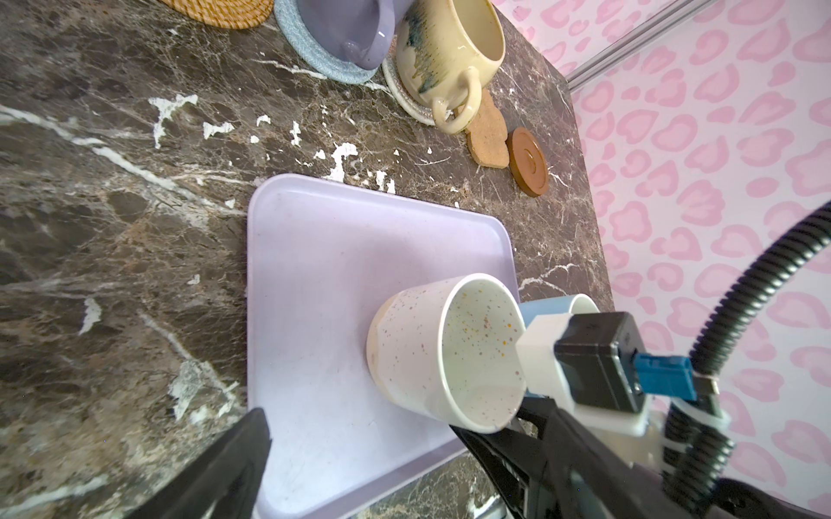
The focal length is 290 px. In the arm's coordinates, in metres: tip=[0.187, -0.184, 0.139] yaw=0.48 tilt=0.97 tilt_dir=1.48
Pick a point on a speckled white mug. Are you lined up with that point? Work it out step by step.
Speckled white mug: pixel (434, 364)
Spot straight below the gripper: (278, 392)
Offset right in the picture ≈ 0.071 m
Offset up in the picture ≈ 0.016 m
Picture right, in the arm's axes = (cos(yaw), sin(yaw)) = (cos(0.48), sin(0.48)) = (0.887, 0.462)
Picture up, in the arm's axes = (-sin(yaw), cos(yaw)) = (-0.462, 0.887)
Move = offset right × picture right + offset up × picture up = 0.071 × (0.887, 0.462) + 0.016 × (-0.462, 0.887) = (0.056, 0.047) m
New position = tip + move = (0.187, -0.184) + (0.056, 0.047) = (0.243, -0.137) m
Distance to move = √(0.056² + 0.047²) = 0.073 m
Lined up (within 0.02 m)? 0.073 ≥ 0.02, so no
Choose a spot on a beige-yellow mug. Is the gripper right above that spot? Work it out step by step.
Beige-yellow mug: pixel (451, 38)
Spot straight below the gripper: (278, 392)
Offset right in the picture ≈ 0.087 m
Offset up in the picture ≈ 0.268 m
Picture right, in the arm's axes = (cos(yaw), sin(yaw)) = (cos(0.48), sin(0.48)) = (0.887, 0.462)
Picture up, in the arm's axes = (-sin(yaw), cos(yaw)) = (-0.462, 0.887)
Move = offset right × picture right + offset up × picture up = 0.087 × (0.887, 0.462) + 0.268 × (-0.462, 0.887) = (-0.047, 0.278) m
New position = tip + move = (0.187, -0.184) + (-0.047, 0.278) = (0.140, 0.094) m
Distance to move = √((-0.047)² + 0.278²) = 0.282 m
Lined up (within 0.02 m)? 0.282 ≥ 0.02, so no
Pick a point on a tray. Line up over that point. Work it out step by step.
Tray: pixel (342, 244)
Spot straight below the gripper: (278, 392)
Offset right in the picture ≈ 0.038 m
Offset up in the picture ≈ 0.103 m
Picture right, in the arm's axes = (cos(yaw), sin(yaw)) = (cos(0.48), sin(0.48)) = (0.887, 0.462)
Picture up, in the arm's axes = (-sin(yaw), cos(yaw)) = (-0.462, 0.887)
Move = offset right × picture right + offset up × picture up = 0.038 × (0.887, 0.462) + 0.103 × (-0.462, 0.887) = (-0.014, 0.109) m
New position = tip + move = (0.187, -0.184) + (-0.014, 0.109) = (0.173, -0.075) m
Distance to move = √((-0.014)² + 0.109²) = 0.110 m
Lined up already (within 0.02 m)? 0.110 ≥ 0.02, so no
